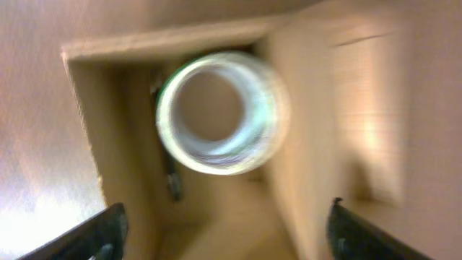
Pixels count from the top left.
- What distance is the box at <249, 216> from the robot's fingertips? Round it.
- Something like 8 inches.
